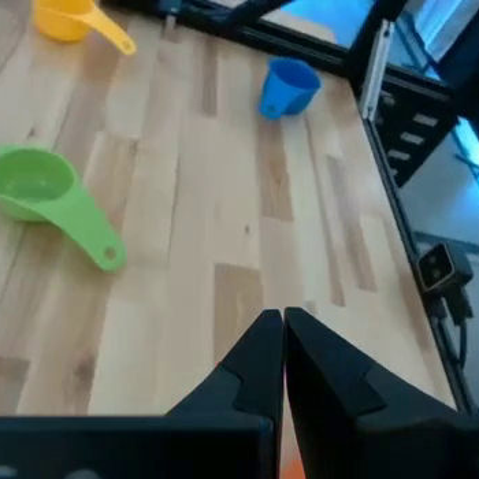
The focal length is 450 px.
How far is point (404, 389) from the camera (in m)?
0.066
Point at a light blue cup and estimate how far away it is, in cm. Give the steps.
Location: (293, 82)
Opposite edges: (265, 84), (313, 96)
Apparent size = √((313 - 265)² + (96 - 84)²) = 49 px
Physical size ≈ 6.7 cm
Distance = focal length × physical size / apparent size = 450 × 6.7 / 49 = 61.5 cm
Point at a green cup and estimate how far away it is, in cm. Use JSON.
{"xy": [37, 190], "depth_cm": 39.1}
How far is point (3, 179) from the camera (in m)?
0.374
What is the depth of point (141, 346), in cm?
34.6
